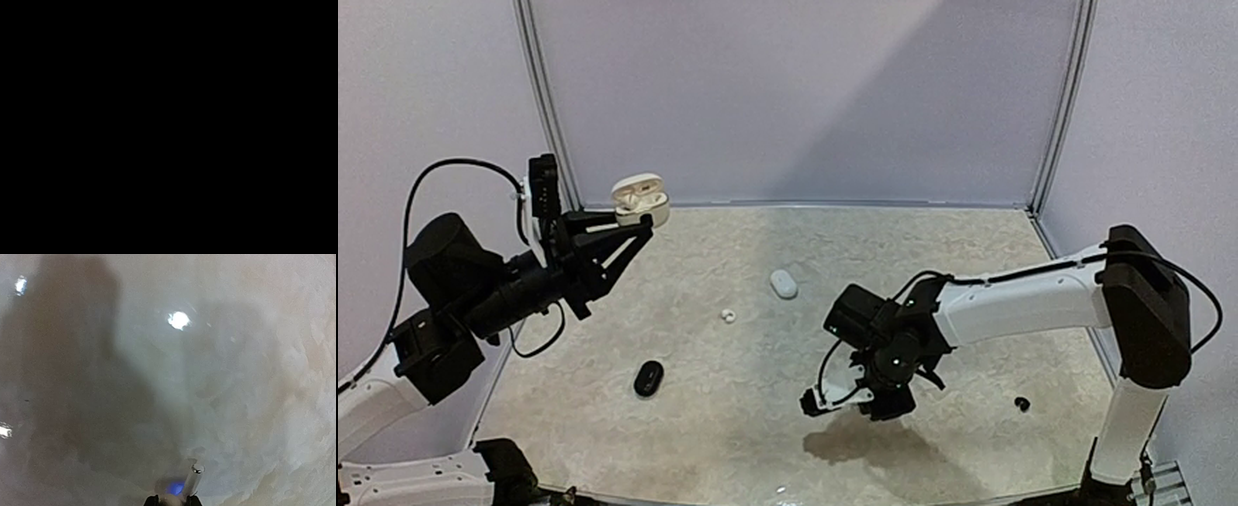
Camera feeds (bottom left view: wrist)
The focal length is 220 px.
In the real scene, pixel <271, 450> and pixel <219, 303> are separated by 7.9 centimeters, point to point.
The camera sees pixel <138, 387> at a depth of 8.3 centimeters.
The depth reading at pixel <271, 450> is 10.5 centimeters.
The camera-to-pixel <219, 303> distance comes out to 8.0 centimeters.
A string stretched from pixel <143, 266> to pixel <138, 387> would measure 4.4 centimeters.
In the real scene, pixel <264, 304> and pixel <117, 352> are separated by 6.2 centimeters, point to point.
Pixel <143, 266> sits 7.2 centimeters from the camera.
